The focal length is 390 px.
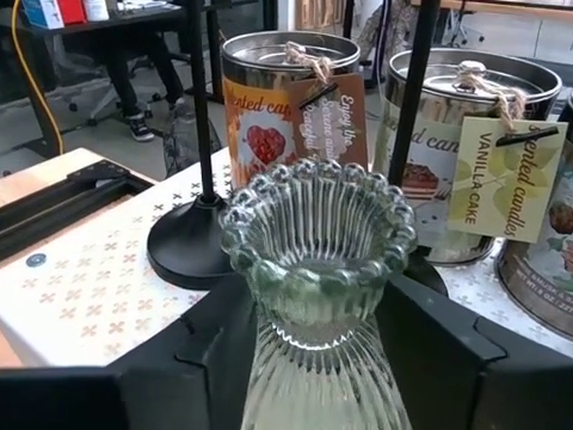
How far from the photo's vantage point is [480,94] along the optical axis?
0.145m

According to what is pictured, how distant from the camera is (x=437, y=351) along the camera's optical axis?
0.071 m

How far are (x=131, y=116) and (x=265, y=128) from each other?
2.918 m

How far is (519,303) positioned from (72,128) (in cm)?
312.5

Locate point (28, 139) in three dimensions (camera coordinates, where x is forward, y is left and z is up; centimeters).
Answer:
(267.2, 180.8, 53.0)

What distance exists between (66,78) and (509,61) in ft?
11.881

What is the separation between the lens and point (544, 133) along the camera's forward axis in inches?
5.36

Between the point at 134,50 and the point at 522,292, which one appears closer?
the point at 522,292

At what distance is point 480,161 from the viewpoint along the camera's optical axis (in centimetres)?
14.7

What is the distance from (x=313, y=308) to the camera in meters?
0.084

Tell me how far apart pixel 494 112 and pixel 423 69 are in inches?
1.90

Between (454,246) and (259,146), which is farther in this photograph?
(259,146)

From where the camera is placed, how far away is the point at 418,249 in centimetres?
18.9

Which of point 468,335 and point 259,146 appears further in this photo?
point 259,146

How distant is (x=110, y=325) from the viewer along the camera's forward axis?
0.553ft

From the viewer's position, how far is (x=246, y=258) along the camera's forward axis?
8.5 cm

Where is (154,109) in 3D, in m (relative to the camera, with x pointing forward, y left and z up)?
(3.080, 1.056, 0.846)

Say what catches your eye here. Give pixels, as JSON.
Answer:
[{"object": "clear ribbed glass holder", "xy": [316, 256]}]
